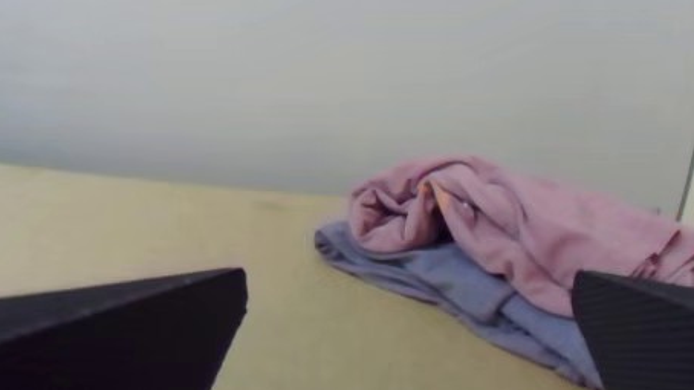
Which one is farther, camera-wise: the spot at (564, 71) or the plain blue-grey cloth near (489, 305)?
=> The farther one is the spot at (564, 71).
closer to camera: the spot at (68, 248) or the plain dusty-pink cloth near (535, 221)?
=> The plain dusty-pink cloth near (535, 221) sits closer.
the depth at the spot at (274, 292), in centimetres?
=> 38.3 centimetres, roughly.
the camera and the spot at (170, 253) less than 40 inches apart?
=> yes
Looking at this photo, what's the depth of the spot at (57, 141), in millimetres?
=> It's roughly 585 millimetres from the lens.
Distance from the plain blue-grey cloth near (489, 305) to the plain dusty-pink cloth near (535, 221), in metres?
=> About 0.064 metres.
